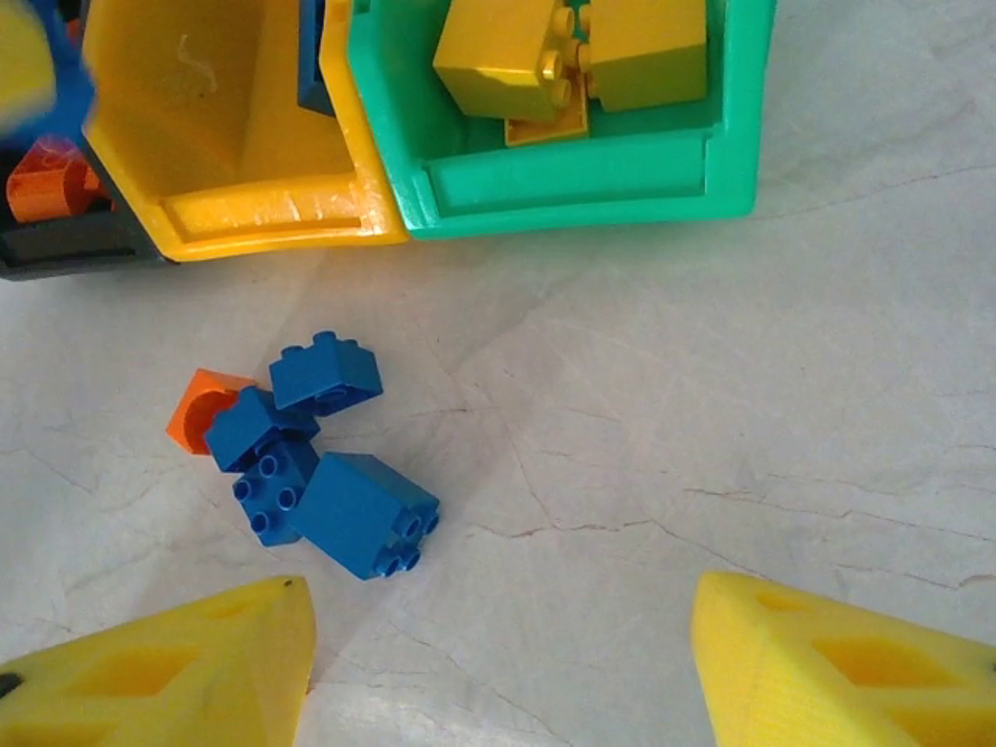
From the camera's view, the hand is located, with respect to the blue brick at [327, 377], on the right.
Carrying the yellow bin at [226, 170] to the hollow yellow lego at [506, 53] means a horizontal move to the right in the frame.
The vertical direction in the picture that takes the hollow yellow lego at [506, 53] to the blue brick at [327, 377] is down.
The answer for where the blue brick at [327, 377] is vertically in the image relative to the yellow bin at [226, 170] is down.
